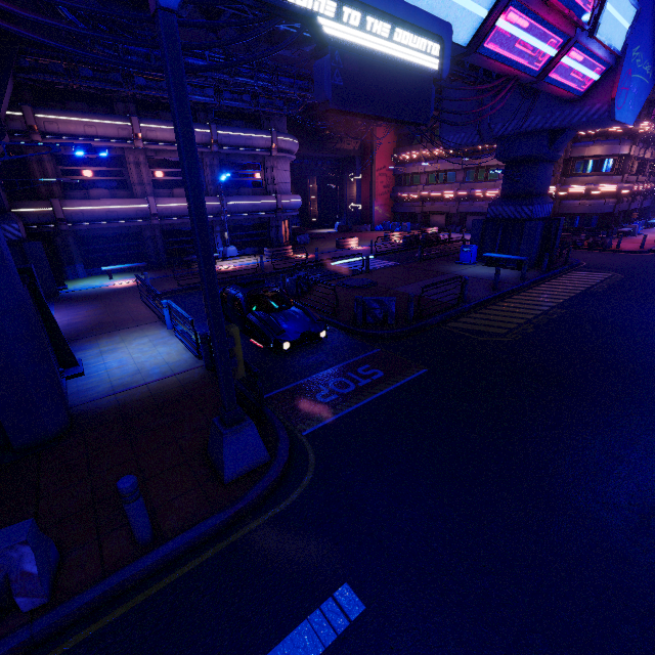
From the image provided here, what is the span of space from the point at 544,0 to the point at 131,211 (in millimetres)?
22554

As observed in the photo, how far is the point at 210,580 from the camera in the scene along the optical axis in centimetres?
418

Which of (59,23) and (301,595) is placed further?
(59,23)

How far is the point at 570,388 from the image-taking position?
798 centimetres

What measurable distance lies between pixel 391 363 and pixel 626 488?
535 centimetres

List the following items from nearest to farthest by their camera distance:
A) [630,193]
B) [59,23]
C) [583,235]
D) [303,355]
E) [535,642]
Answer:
[535,642] < [59,23] < [303,355] < [583,235] < [630,193]

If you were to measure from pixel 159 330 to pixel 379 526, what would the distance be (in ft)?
34.1

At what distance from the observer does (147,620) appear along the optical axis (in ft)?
12.5

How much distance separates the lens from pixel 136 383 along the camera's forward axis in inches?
334

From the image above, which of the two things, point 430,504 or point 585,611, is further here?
point 430,504

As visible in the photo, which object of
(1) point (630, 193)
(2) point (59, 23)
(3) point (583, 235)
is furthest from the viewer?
(1) point (630, 193)

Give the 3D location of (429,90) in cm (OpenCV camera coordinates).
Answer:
(192, -446, 617)

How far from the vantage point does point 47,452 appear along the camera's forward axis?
617 cm

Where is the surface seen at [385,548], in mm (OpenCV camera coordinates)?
(794, 3028, 4496)

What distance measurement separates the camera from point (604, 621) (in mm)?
3656

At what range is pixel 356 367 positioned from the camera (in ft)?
30.4

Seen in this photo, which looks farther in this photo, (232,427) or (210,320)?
(232,427)

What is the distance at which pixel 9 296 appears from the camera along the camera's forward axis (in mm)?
5668

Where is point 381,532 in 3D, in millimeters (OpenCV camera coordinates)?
(772, 2947, 4703)

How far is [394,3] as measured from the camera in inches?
206

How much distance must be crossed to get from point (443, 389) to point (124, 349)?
9.71m

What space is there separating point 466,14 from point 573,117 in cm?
1153

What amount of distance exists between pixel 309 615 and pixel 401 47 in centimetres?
845
